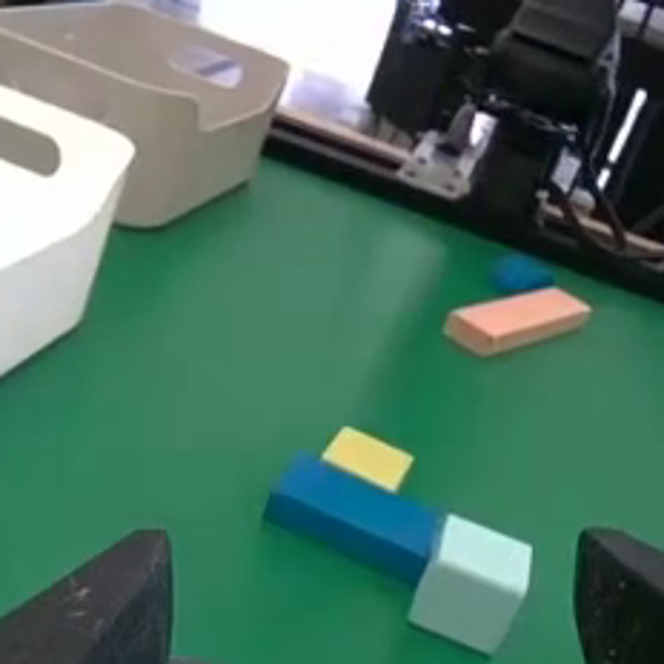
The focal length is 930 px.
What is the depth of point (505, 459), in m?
0.422
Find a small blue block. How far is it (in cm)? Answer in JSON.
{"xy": [327, 505], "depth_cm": 33.0}
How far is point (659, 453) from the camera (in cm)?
47.1
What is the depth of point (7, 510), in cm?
30.1
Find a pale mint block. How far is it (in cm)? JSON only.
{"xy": [473, 582], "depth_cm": 29.7}
